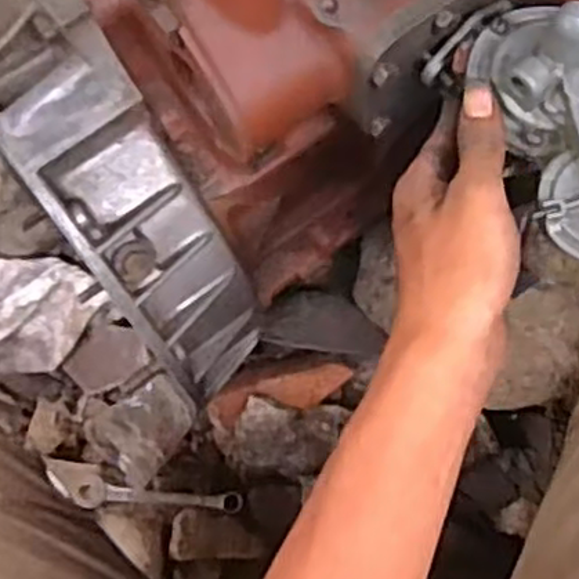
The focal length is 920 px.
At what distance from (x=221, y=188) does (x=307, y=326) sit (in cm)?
26.4

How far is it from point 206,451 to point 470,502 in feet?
0.76

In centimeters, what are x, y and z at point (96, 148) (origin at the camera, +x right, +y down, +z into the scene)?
(-9.9, -7.3, 48.0)

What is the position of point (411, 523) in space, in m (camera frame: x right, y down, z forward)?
(0.049, 0.094, 0.374)

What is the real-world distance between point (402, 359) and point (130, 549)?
0.48 metres

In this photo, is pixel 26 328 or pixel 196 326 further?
pixel 26 328

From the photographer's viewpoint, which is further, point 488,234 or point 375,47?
point 375,47

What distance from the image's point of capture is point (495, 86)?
1.346 feet

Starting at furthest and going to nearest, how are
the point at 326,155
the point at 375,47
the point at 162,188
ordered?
1. the point at 326,155
2. the point at 162,188
3. the point at 375,47

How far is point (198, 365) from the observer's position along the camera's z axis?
0.56 meters

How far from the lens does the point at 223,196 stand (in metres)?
0.53

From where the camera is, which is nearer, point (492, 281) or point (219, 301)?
point (492, 281)

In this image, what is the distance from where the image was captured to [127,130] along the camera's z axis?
482 millimetres

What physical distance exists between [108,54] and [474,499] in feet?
1.60

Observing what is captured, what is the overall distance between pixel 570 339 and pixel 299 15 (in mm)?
305

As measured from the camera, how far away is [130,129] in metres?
0.48

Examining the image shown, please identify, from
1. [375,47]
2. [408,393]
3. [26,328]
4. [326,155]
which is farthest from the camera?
[26,328]

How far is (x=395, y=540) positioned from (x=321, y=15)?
236 mm

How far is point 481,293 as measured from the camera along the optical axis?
0.38 meters

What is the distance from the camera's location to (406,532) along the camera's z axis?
0.37 m

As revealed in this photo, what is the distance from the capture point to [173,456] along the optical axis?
2.651 feet

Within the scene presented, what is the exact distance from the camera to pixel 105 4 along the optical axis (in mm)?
446

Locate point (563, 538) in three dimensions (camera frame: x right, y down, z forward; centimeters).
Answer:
(15.5, 14.1, 51.9)
